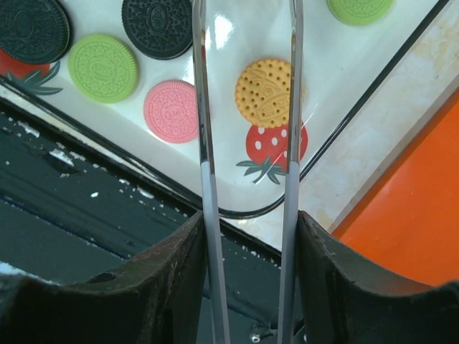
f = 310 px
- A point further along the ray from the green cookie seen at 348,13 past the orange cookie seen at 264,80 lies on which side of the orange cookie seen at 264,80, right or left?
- left
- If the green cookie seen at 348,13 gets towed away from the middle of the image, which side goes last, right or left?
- left
